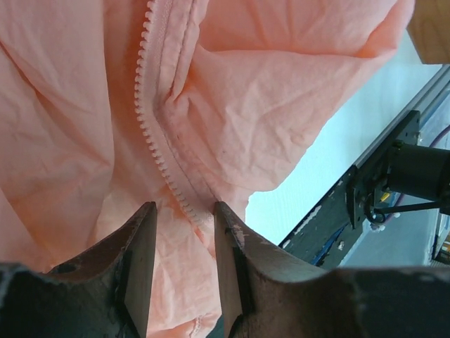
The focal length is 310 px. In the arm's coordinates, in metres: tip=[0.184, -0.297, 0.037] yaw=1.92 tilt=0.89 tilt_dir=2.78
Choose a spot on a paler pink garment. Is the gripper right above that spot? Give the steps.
Paler pink garment: pixel (65, 120)
Going straight down, the gripper lands at: (177, 204)
Offset right in the picture ≈ -0.049 m
Offset up in the picture ≈ 0.046 m
Picture right, in the arm's axes = (cos(yaw), sin(yaw)) = (cos(1.92), sin(1.92)) = (-0.342, 0.940)
Picture up, in the arm's axes = (-sin(yaw), cos(yaw)) = (-0.940, -0.342)
Move = offset right × picture right + offset up × picture up = -0.049 × (-0.342, 0.940) + 0.046 × (-0.940, -0.342) = (-0.026, -0.062) m
Target = tip + move = (0.184, -0.297) + (-0.026, -0.062) = (0.158, -0.359) m
Length of the move = √((-0.026)² + (-0.062)²) = 0.067 m
Lined up (within 0.02 m)? 0.067 ≥ 0.02, so no
